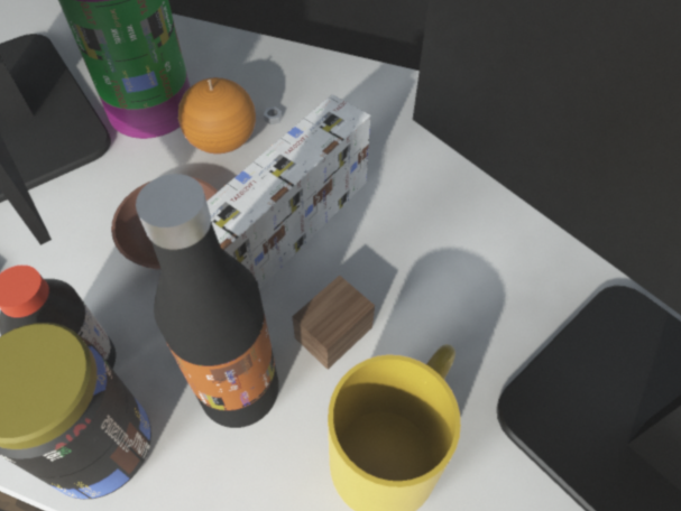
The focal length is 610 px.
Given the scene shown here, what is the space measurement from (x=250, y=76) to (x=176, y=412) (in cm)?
36.7

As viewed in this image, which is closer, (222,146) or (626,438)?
(626,438)

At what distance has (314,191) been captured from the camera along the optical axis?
1.600 ft

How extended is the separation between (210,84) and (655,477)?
46.1 centimetres

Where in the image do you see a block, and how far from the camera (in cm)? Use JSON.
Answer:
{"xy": [333, 322], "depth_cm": 44.9}

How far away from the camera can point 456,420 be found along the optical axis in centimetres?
34.8

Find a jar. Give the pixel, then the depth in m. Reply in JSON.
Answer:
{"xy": [56, 410], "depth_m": 0.320}

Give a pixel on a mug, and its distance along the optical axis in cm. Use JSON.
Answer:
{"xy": [392, 433], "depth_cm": 44.0}

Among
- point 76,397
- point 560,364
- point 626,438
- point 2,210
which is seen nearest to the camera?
point 76,397

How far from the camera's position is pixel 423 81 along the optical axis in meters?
0.41

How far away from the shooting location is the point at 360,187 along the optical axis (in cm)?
56.3

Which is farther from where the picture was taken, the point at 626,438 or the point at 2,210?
the point at 2,210

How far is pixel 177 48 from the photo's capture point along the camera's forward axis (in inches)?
21.92

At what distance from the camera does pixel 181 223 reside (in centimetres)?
26.0

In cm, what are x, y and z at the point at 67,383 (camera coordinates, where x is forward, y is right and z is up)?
(32.8, -14.6, -6.9)

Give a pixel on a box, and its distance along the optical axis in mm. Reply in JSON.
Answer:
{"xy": [293, 188], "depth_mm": 456}

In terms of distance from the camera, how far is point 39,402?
32.2 cm

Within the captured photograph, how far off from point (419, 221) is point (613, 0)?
0.953 feet

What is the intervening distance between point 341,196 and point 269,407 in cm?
19.4

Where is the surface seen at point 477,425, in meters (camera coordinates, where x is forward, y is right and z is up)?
(0.448, 0.099, -0.123)

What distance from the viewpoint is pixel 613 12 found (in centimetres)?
27.6
